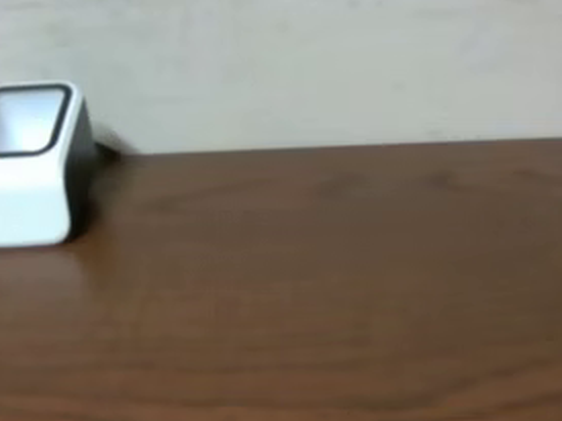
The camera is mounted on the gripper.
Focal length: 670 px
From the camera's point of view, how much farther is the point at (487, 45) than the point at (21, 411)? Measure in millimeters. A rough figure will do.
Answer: 223 mm
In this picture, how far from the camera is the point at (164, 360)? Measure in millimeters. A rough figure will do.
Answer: 367 mm
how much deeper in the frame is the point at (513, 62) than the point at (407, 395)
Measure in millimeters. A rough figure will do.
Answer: 241 mm
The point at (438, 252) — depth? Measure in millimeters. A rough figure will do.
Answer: 443 mm
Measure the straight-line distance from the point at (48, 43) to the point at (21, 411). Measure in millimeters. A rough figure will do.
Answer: 352 mm
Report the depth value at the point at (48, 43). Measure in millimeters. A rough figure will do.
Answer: 584 mm
